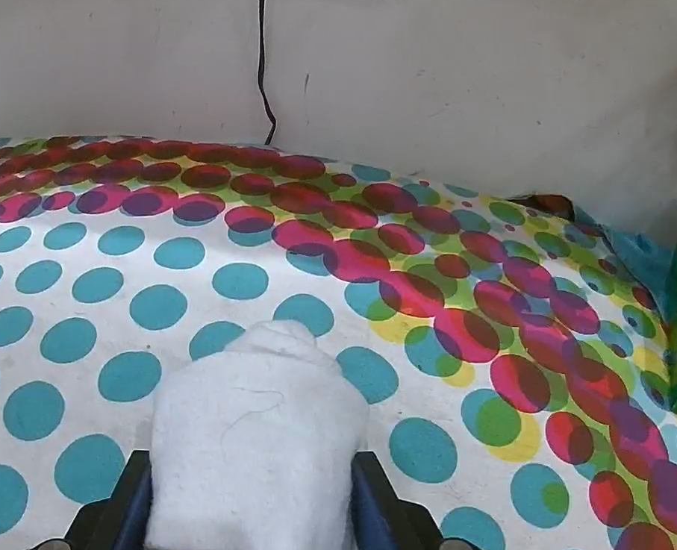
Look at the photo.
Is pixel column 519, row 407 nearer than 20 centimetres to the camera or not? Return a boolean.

True

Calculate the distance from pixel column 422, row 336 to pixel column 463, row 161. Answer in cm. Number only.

15.2

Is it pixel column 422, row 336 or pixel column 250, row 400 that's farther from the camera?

pixel column 422, row 336

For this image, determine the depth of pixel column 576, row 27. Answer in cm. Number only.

21.8

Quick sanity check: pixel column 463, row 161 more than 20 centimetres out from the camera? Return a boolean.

True

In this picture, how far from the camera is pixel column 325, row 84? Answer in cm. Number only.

27.3

